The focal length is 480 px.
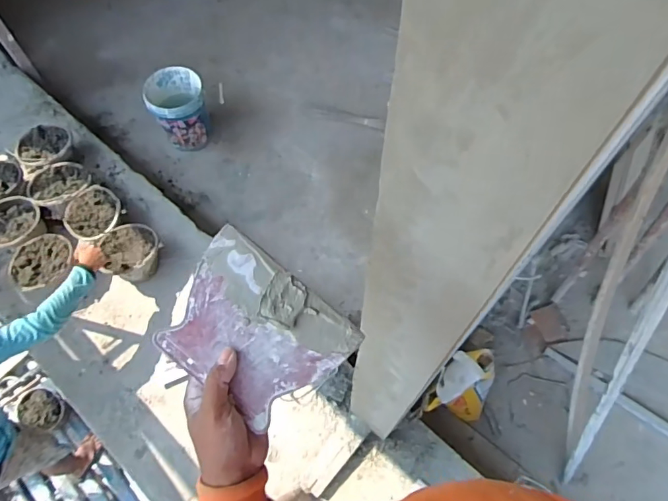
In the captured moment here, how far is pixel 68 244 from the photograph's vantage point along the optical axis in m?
2.070

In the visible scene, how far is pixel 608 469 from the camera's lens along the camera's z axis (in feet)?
6.539

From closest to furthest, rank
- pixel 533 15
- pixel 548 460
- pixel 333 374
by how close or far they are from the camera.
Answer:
pixel 533 15 → pixel 333 374 → pixel 548 460

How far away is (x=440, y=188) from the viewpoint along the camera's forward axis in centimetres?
43.7

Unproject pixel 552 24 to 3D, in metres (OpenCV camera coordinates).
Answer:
(0.119, -0.123, 0.260)

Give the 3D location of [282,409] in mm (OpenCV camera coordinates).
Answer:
(-195, 605, 1822)

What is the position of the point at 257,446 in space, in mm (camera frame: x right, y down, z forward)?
(-72, 184, 448)

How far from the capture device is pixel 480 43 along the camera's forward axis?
0.993ft

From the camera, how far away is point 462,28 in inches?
12.02

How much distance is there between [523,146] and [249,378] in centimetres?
30.9

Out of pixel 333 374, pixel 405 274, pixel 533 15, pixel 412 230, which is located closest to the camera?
pixel 533 15

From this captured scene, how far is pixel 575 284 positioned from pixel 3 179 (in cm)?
275.2

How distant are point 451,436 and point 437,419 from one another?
9.2 cm

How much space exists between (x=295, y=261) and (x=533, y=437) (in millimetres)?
1376

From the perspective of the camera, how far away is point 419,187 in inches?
18.00

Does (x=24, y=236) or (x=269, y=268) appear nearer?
(x=269, y=268)

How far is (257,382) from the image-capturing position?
44.8 cm

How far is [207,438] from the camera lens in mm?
420

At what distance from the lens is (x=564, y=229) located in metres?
2.417

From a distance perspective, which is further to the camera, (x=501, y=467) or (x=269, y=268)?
(x=501, y=467)

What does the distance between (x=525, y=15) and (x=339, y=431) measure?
1.742m

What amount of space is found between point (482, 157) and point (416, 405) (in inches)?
61.68

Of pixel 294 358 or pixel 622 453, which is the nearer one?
pixel 294 358
